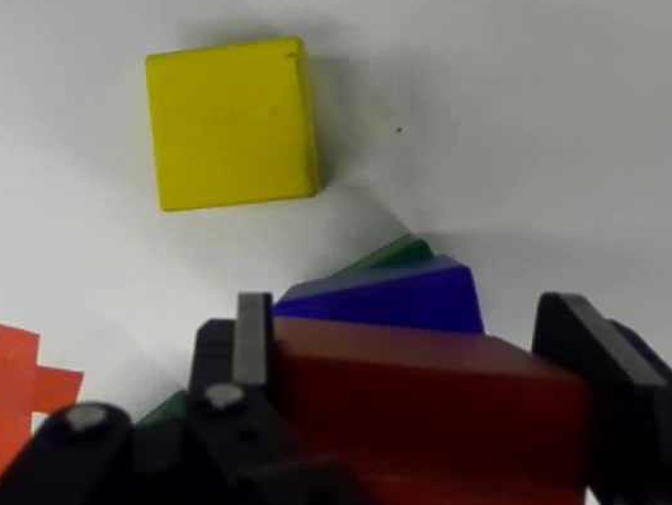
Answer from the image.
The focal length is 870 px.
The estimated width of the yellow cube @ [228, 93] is 50 millimetres.
